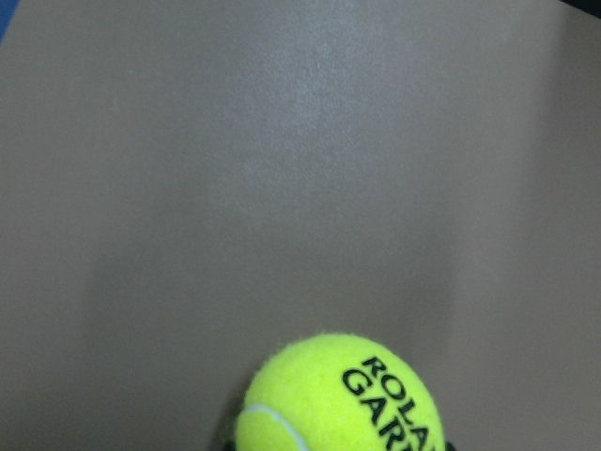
How far into the scene is the spot at (253, 65), counting from the camera, in inches?
Answer:
about 7.7 inches
How do the spot at (121, 420) and the spot at (422, 238) compare, which is closer to the camera?
Answer:
the spot at (121, 420)
Need depth of the spot at (9, 34) from the camera. Answer in inches.
Answer:
about 6.9 inches
Next, the distance between the spot at (373, 256) and the spot at (272, 19). Answer in inches.
Answer:
about 4.6 inches
How far do you reckon the spot at (253, 65) is from the spot at (121, 420), in inches?
Answer:
about 6.2 inches
What's the z-distance of the spot at (272, 19) from the camera, in inches?
Answer:
about 7.8 inches
